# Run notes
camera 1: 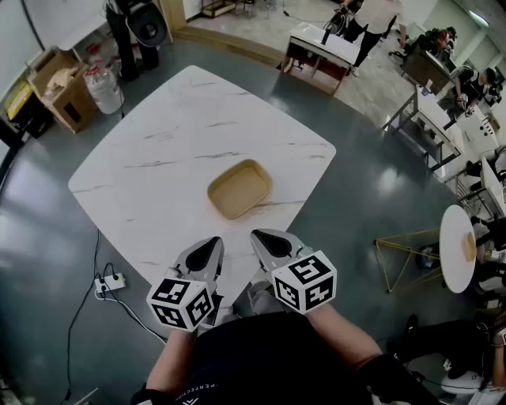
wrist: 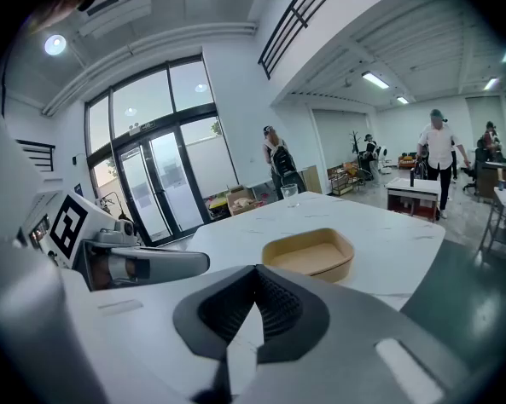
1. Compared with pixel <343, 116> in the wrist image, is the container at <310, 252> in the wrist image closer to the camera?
yes
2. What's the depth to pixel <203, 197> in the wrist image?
Looks like 2.90 metres.
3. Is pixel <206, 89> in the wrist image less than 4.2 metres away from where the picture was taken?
yes
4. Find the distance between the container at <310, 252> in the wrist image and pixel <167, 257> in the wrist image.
~0.28 metres
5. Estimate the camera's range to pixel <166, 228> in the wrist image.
Somewhere near 2.77 metres.
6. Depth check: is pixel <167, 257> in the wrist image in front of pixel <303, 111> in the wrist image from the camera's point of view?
yes
